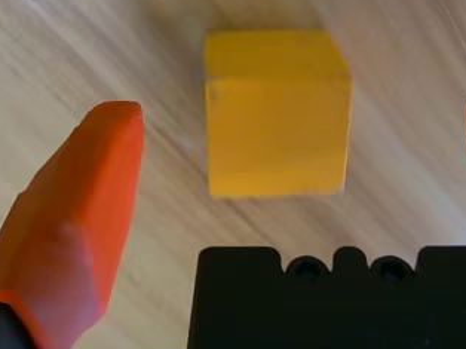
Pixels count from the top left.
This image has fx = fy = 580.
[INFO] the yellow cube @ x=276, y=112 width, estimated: 40 millimeters
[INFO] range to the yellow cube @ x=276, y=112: 158 millimeters
